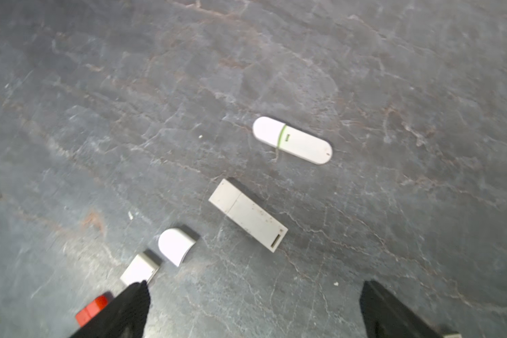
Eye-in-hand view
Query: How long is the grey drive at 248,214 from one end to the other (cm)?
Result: 5.6
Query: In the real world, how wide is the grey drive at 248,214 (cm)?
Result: 1.9
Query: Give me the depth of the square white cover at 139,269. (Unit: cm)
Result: 14.9
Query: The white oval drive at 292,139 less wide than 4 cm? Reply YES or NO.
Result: YES.
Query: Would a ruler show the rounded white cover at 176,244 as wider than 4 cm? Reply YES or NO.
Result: NO.
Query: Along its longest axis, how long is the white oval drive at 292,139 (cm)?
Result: 6.2
